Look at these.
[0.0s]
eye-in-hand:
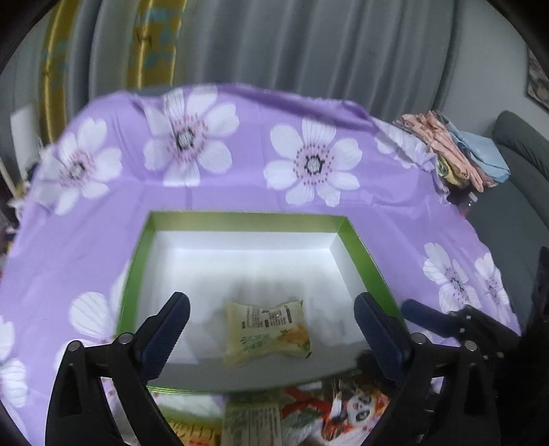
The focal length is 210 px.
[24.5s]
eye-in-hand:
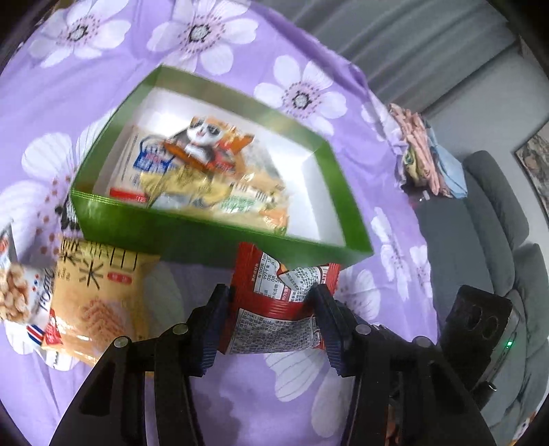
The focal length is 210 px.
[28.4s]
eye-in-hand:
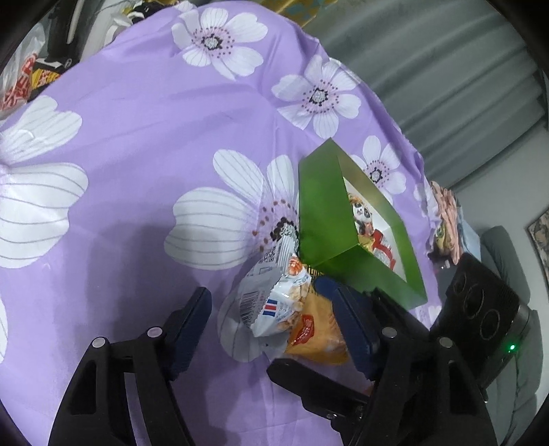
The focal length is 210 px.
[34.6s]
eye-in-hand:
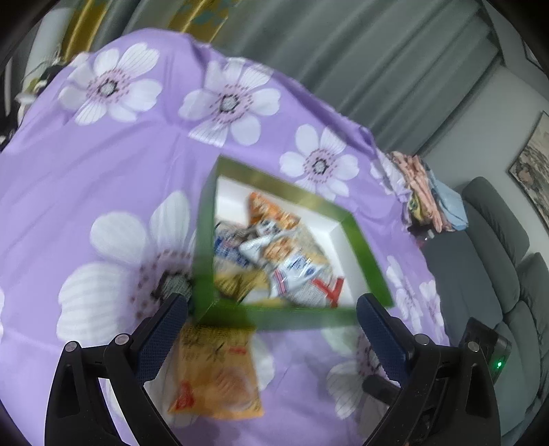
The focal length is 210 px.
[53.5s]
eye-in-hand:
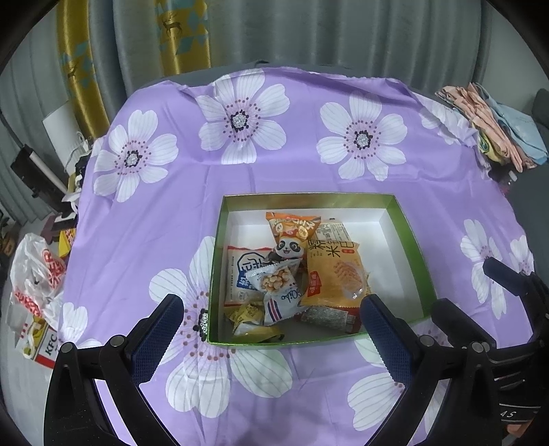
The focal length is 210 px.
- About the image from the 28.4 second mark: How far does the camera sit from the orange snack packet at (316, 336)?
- 150 millimetres
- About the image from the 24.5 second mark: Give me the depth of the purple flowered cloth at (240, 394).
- 131 millimetres
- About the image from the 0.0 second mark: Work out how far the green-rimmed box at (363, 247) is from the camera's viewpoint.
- 250 millimetres
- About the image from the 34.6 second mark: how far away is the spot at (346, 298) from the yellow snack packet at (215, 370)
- 255 millimetres
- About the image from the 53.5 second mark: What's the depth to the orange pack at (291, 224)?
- 294 millimetres
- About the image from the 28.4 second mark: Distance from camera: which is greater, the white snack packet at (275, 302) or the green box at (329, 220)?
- the green box
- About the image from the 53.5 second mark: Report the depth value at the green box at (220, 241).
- 264 millimetres
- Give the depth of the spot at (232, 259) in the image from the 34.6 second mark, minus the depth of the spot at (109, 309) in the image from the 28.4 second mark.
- 150 millimetres
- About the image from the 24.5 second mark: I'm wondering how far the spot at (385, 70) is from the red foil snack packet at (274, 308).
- 1253 millimetres
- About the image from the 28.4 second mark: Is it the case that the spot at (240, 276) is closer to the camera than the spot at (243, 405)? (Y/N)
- N
